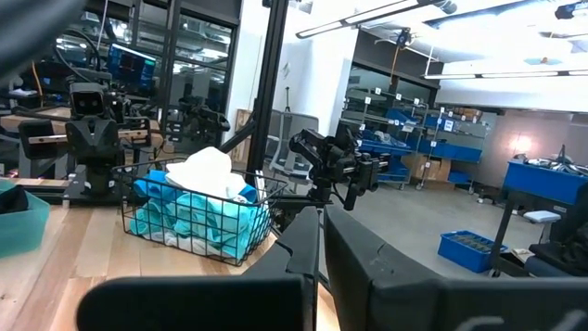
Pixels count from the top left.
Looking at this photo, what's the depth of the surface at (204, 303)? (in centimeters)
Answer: The camera is 3.5 centimetres from the surface at (204, 303).
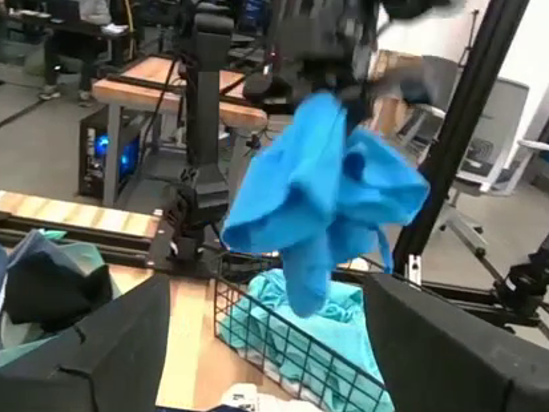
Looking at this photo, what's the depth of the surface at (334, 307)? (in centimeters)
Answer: The camera is 55.2 centimetres from the surface at (334, 307).
